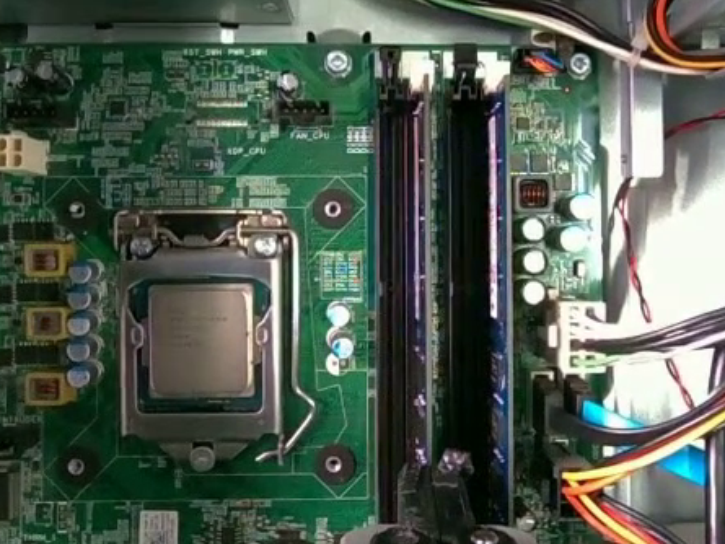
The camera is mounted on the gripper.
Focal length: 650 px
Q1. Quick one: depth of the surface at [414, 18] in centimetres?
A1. 20 cm

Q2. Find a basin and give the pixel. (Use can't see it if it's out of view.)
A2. can't see it

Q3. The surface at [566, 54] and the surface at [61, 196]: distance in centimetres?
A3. 15 cm

